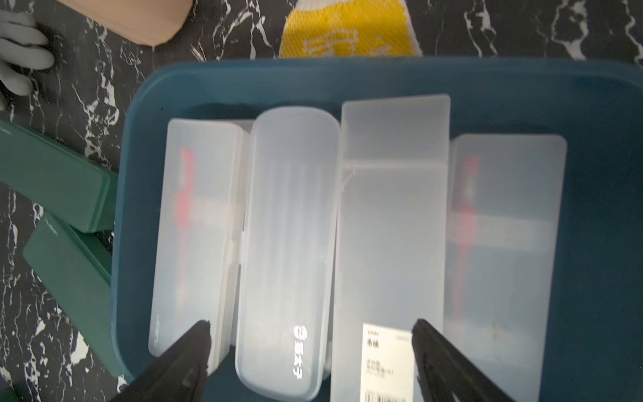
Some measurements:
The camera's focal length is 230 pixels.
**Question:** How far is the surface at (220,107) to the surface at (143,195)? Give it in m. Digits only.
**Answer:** 0.097

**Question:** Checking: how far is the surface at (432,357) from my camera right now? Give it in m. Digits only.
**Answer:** 0.082

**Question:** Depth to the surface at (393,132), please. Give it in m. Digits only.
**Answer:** 0.153

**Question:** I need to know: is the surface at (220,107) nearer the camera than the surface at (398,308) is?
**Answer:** No

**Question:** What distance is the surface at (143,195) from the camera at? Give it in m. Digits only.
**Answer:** 0.191

